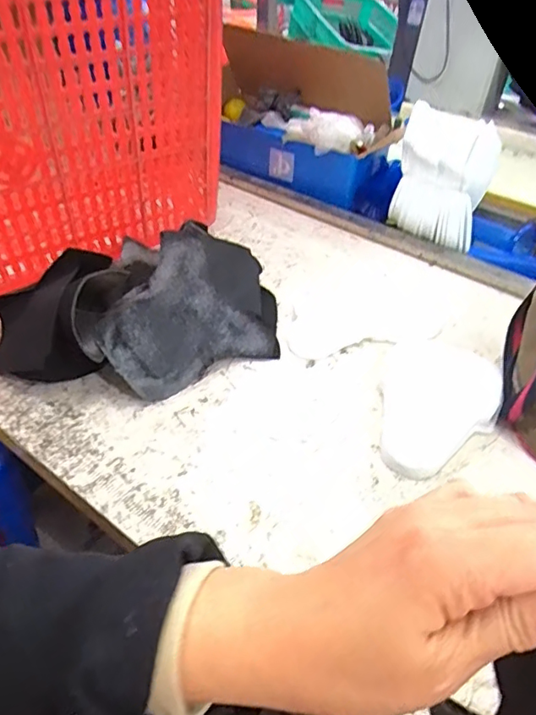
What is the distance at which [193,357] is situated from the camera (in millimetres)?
569

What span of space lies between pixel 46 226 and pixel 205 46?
0.907 ft

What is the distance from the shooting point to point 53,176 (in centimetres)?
60.2

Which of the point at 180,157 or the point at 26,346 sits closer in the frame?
the point at 26,346

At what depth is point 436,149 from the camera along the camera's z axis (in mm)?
746

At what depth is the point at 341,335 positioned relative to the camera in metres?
0.632

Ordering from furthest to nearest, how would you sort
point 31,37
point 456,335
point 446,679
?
point 456,335, point 31,37, point 446,679

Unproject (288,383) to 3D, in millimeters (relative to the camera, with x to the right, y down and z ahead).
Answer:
(22, 28, 584)

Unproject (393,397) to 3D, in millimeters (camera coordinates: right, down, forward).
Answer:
(130, 42, 560)

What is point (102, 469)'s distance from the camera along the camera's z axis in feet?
1.629

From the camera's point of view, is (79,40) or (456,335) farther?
(456,335)

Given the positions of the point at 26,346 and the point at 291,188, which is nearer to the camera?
the point at 26,346

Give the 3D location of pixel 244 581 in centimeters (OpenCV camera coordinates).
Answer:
(-1.0, 9.9, 23.9)

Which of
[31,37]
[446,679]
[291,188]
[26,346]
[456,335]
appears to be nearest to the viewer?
[446,679]

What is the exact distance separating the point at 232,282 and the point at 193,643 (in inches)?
17.53

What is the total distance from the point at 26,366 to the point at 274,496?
0.934 feet

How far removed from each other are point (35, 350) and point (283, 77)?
64.9 cm

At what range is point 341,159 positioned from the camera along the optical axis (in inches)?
32.10

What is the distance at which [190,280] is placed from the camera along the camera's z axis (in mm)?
592

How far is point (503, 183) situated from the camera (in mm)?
1024

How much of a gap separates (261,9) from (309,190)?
317 mm

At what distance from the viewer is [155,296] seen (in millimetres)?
570

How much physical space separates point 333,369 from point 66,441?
28.6cm
